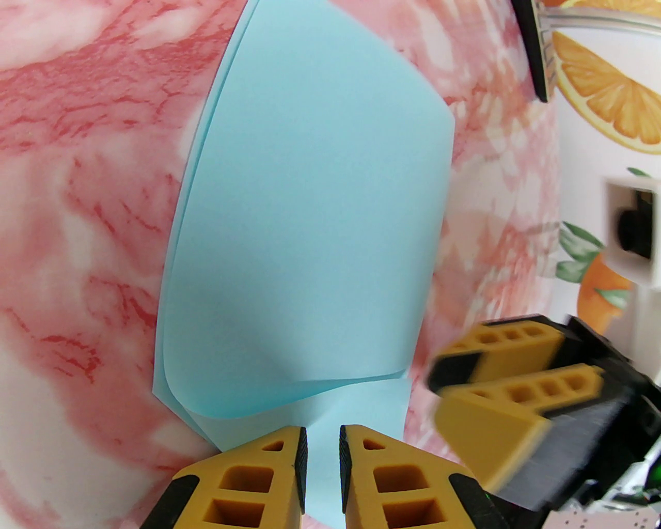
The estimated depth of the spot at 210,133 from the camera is 6.4 centimetres.
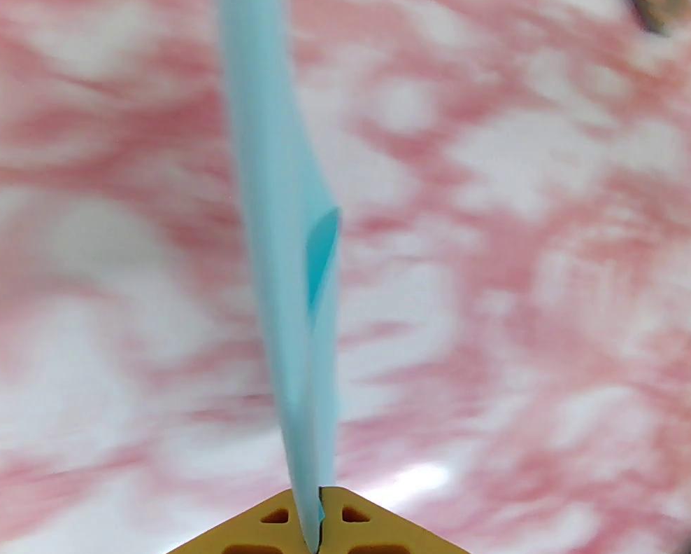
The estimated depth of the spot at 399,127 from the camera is 20.3 centimetres.
